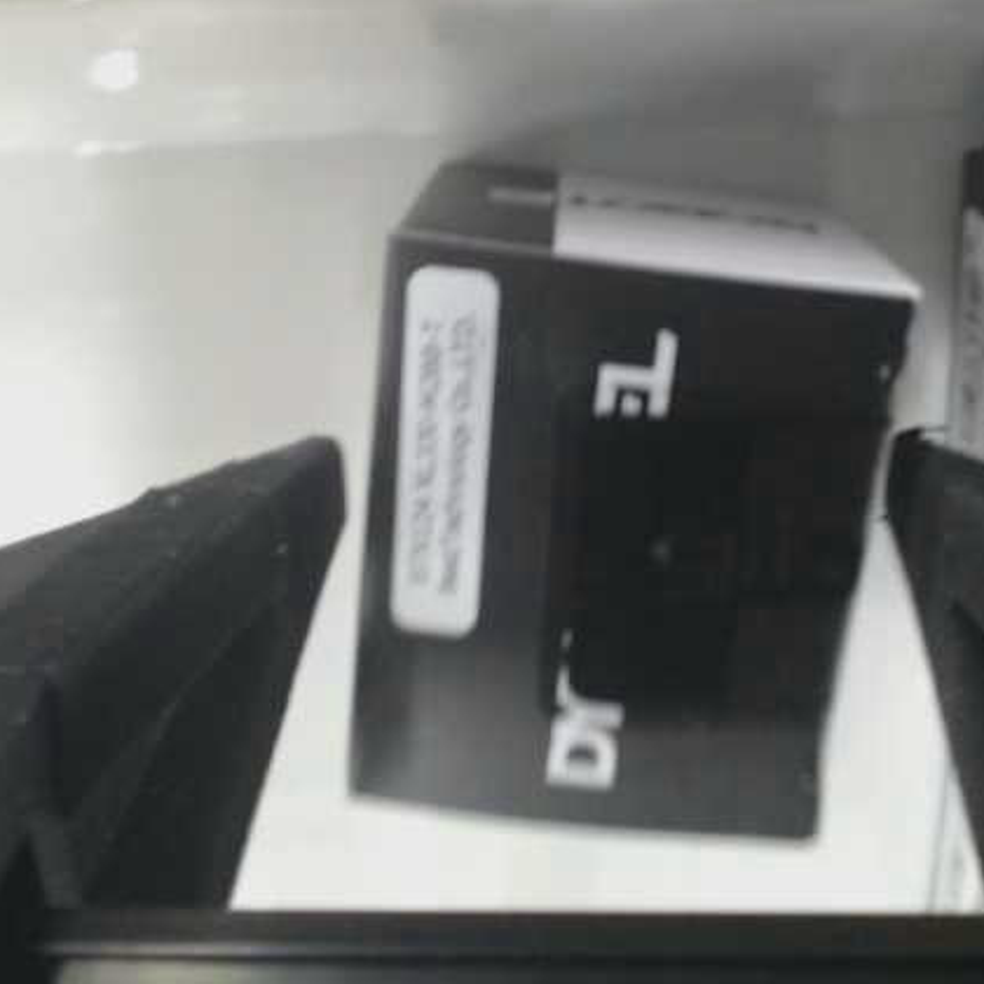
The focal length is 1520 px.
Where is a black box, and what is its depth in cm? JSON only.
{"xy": [626, 504], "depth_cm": 13.9}
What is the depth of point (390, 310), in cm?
13.4
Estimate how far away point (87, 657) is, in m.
0.095
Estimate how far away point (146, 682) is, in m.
0.104
